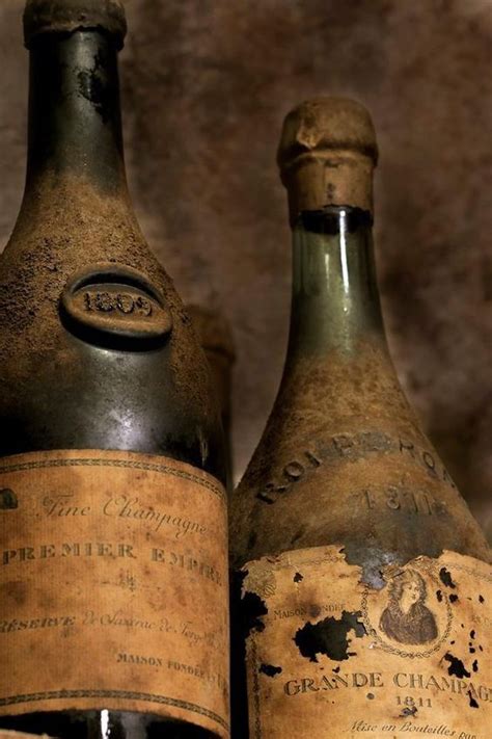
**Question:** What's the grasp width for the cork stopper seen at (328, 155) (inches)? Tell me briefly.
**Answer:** Best guess: 1.5 inches.

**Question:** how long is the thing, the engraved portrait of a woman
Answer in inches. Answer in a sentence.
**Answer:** That's around 1.0 inches.

